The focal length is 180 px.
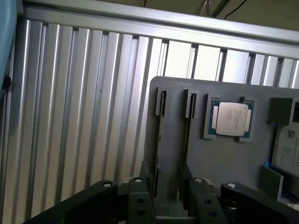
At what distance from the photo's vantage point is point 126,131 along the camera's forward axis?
0.254 m

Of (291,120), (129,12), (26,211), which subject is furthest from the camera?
(26,211)

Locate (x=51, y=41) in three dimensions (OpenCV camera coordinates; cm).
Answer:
(-13.0, -9.8, 24.5)

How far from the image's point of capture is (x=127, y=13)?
0.240 metres

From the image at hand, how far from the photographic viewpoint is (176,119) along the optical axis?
246 mm

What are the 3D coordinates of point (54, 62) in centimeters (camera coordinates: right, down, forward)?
(-12.8, -7.0, 24.7)

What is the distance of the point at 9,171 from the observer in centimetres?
25.6

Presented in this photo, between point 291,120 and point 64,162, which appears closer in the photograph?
point 291,120

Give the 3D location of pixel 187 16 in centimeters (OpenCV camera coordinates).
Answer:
(5.1, -13.0, 24.2)

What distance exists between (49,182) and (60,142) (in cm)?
6.0

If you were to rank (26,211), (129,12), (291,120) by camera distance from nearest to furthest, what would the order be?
1. (291,120)
2. (129,12)
3. (26,211)

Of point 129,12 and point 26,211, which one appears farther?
point 26,211

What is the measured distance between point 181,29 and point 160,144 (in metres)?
0.160

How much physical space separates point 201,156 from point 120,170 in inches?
4.46

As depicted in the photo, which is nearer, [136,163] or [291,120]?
[291,120]

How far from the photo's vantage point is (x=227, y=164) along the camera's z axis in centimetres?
25.0

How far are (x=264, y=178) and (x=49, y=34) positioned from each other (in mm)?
345

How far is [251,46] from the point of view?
24.7 cm

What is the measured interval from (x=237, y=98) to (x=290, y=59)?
9.5 centimetres

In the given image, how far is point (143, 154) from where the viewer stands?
0.255m

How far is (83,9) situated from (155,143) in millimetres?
202

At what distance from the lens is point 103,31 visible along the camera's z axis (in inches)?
9.69

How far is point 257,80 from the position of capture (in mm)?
250
